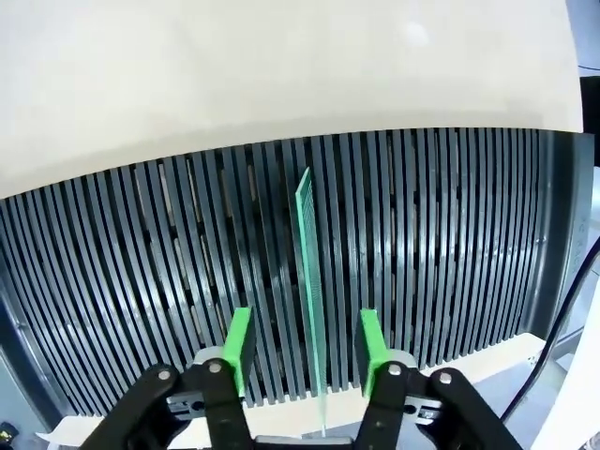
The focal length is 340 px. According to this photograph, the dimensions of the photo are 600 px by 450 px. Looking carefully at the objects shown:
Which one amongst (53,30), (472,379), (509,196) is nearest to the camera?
(53,30)

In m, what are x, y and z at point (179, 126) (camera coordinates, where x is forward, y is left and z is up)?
(0.179, 0.070, 0.063)

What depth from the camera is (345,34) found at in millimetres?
178

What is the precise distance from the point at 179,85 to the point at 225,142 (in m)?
0.044

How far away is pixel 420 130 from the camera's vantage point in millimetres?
185

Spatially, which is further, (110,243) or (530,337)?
(530,337)

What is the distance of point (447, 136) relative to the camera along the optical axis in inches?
7.47

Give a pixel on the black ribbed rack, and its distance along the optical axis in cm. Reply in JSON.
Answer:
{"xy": [141, 244], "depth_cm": 17.4}

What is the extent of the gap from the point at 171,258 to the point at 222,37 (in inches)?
5.17

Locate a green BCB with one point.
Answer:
[309, 280]

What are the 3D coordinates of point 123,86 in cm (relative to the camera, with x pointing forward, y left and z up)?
(16.6, 10.4, 8.7)

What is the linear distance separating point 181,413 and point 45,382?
0.185 meters

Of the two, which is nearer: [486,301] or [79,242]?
[79,242]

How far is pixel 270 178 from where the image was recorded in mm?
175

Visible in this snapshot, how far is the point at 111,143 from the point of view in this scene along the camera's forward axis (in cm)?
17.5

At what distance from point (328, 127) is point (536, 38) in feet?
0.676

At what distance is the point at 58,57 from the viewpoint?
15.1cm

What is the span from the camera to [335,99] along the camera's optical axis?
0.620 feet

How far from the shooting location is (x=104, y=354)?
0.191m
